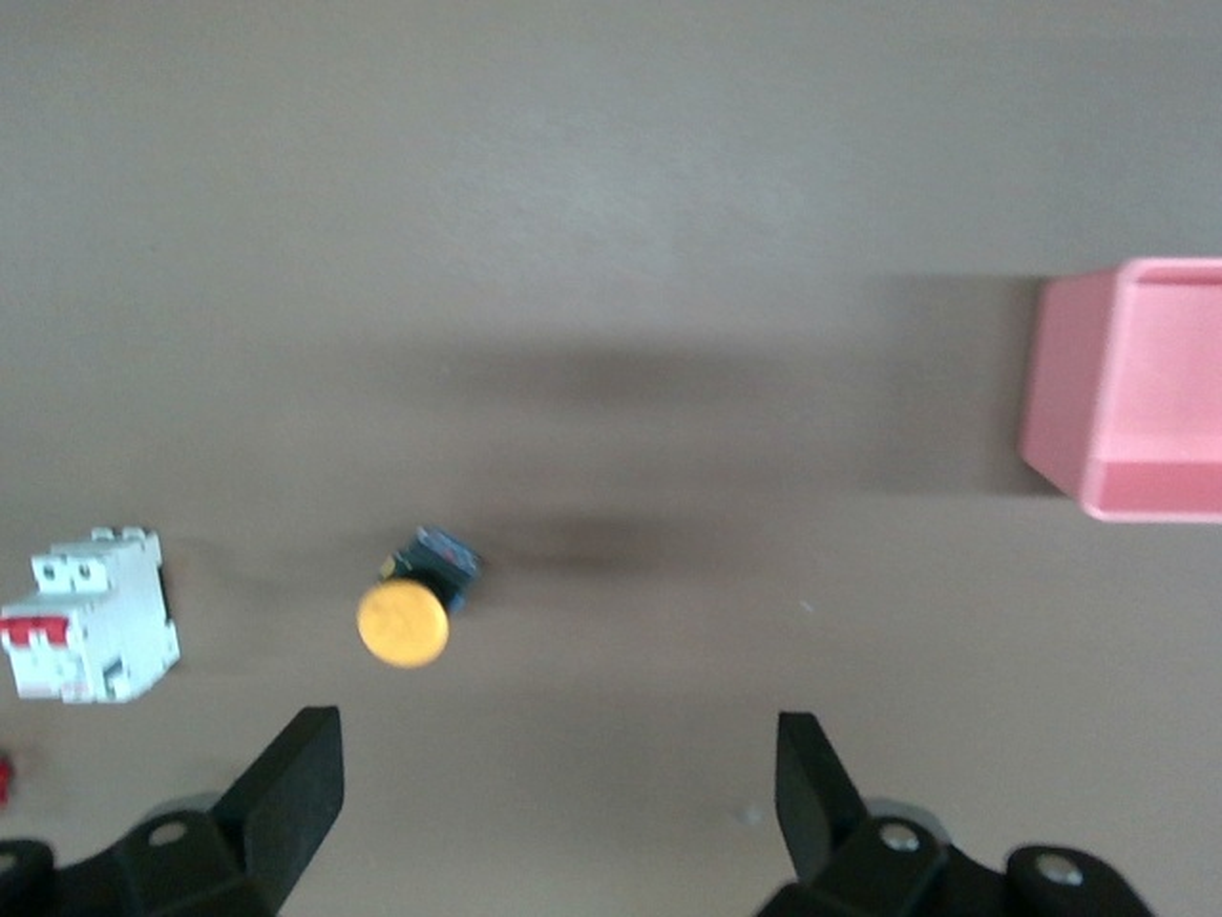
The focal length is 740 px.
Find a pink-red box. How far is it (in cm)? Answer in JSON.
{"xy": [1131, 390], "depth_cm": 37.1}
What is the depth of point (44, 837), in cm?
44.4
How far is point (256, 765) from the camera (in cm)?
12.3
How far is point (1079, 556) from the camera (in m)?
0.39
